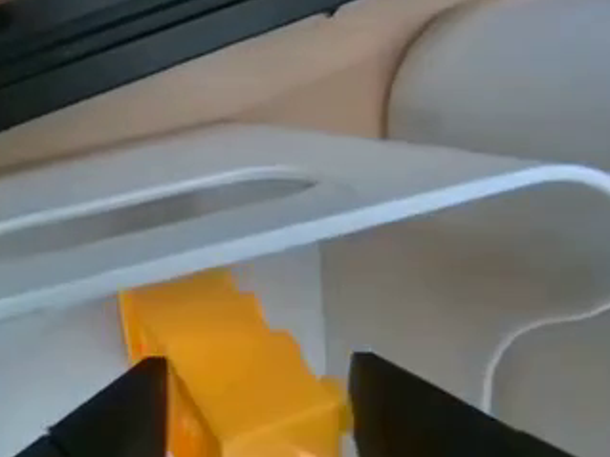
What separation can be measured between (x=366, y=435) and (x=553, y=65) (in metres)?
0.079

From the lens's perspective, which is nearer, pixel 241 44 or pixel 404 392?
pixel 404 392

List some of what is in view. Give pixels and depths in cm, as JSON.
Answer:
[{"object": "yellow block", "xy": [232, 402], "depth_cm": 9.5}]

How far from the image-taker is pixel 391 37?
0.152m

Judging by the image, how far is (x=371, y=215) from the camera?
0.069 metres

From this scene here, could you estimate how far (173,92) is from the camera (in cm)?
13.3

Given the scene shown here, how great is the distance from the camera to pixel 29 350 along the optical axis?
131 mm

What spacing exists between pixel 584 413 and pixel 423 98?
7.6 centimetres

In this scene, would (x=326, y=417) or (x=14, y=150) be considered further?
(x=14, y=150)

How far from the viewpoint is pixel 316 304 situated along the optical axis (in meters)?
0.166

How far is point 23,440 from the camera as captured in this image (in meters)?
0.138

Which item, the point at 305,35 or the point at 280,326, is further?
the point at 280,326

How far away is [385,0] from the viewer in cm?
14.7

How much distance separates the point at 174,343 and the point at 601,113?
8.3cm

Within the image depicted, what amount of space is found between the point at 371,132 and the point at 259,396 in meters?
0.083

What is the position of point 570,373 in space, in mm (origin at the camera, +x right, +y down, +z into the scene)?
(49, 28, 125)

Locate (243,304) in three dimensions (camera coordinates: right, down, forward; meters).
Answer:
(-0.012, 0.014, 0.114)

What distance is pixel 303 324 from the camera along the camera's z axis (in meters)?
0.166
